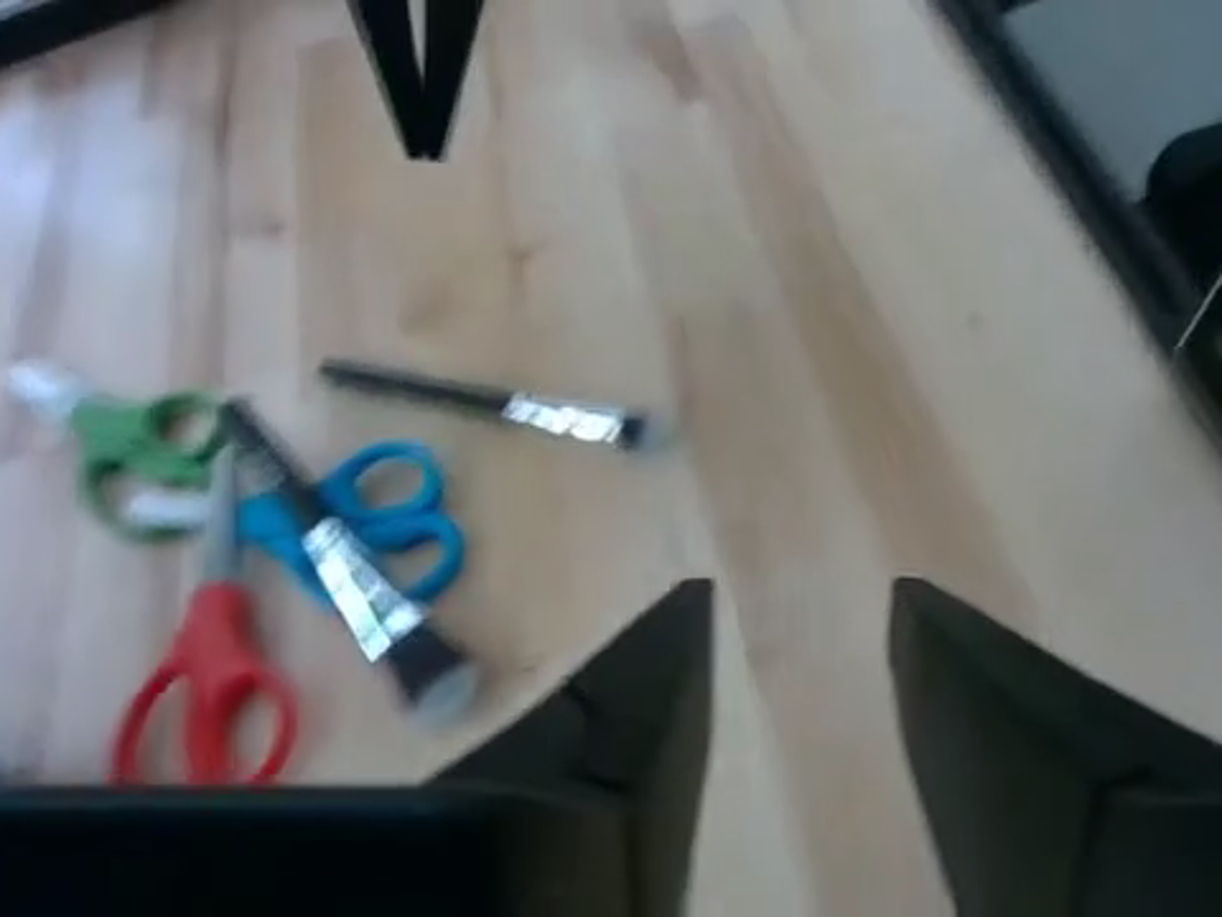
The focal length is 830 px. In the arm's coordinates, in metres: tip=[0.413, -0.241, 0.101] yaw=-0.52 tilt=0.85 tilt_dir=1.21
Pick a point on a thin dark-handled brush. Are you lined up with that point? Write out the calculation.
Thin dark-handled brush: pixel (431, 666)
Spot straight below the gripper: (851, 748)
Offset right in the picture ≈ -0.114 m
Offset up in the picture ≈ 0.024 m
Picture right, in the arm's axes = (cos(yaw), sin(yaw)) = (cos(-0.52), sin(-0.52)) = (0.868, -0.497)
Picture up, in the arm's axes = (-sin(yaw), cos(yaw)) = (0.497, 0.868)
Move = offset right × picture right + offset up × picture up = -0.114 × (0.868, -0.497) + 0.024 × (0.497, 0.868) = (-0.087, 0.077) m
New position = tip + move = (0.413, -0.241) + (-0.087, 0.077) = (0.326, -0.164) m
Length of the move = √((-0.087)² + 0.077²) = 0.116 m
Lined up (within 0.02 m)? 0.116 ≥ 0.02, so no
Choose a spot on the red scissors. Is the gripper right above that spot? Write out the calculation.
Red scissors: pixel (210, 661)
Spot straight below the gripper: (851, 748)
Offset right in the picture ≈ -0.188 m
Offset up in the picture ≈ 0.028 m
Picture right, in the arm's axes = (cos(yaw), sin(yaw)) = (cos(-0.52), sin(-0.52)) = (0.868, -0.497)
Picture up, in the arm's axes = (-sin(yaw), cos(yaw)) = (0.497, 0.868)
Move = offset right × picture right + offset up × picture up = -0.188 × (0.868, -0.497) + 0.028 × (0.497, 0.868) = (-0.149, 0.118) m
New position = tip + move = (0.413, -0.241) + (-0.149, 0.118) = (0.264, -0.123) m
Length of the move = √((-0.149)² + 0.118²) = 0.190 m
Lined up (within 0.02 m)? 0.190 ≥ 0.02, so no
